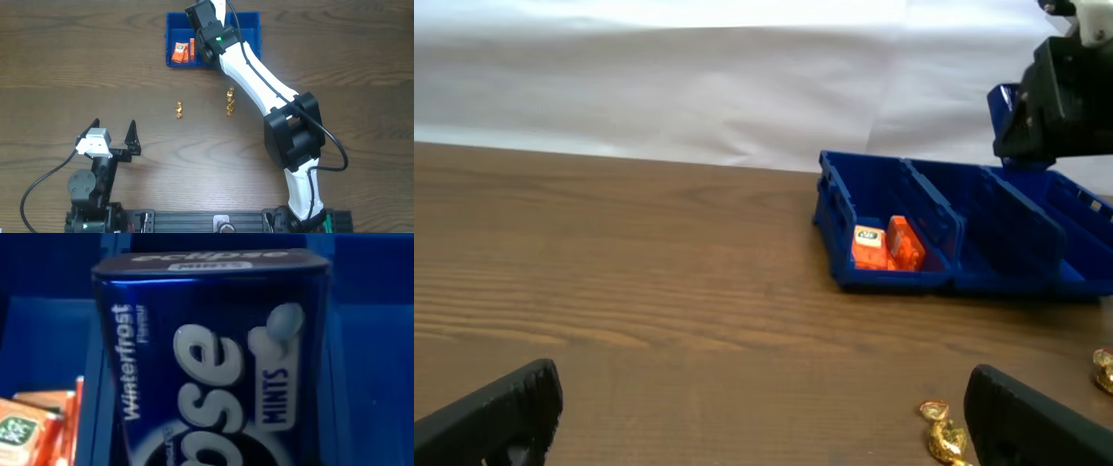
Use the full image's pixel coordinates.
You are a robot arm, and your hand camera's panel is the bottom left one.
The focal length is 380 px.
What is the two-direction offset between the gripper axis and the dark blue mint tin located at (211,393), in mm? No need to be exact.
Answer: 2 mm to the left; 37 mm up
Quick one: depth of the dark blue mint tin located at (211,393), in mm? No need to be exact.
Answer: approx. 61 mm
